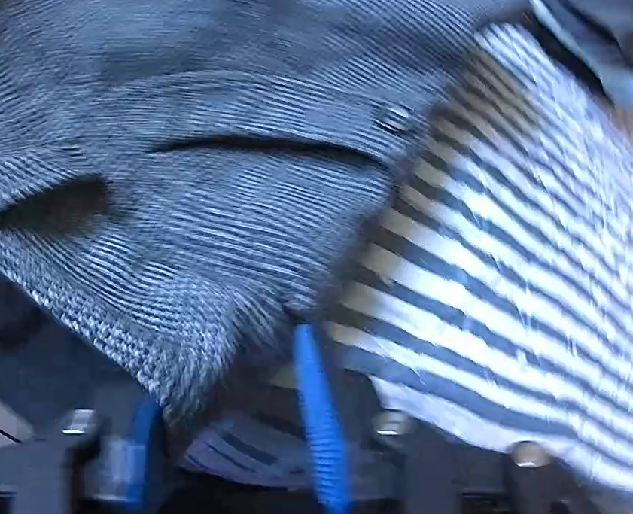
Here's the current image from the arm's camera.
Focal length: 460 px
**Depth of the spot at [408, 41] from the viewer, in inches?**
7.4 inches

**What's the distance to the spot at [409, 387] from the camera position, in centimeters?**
19.7 centimeters

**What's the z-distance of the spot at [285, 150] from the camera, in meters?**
0.160 meters

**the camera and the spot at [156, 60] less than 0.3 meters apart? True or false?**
true

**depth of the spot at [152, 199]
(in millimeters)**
135 millimeters

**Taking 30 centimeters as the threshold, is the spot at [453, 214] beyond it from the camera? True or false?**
false

